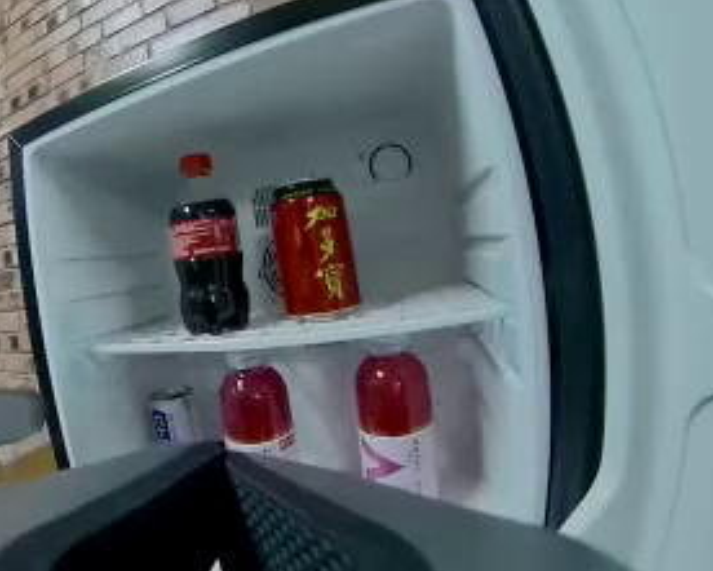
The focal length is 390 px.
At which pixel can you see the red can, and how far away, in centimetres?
<313, 246>, 31.9 centimetres
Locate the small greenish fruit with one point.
No small greenish fruit in view.
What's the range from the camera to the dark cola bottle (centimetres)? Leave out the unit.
30.1
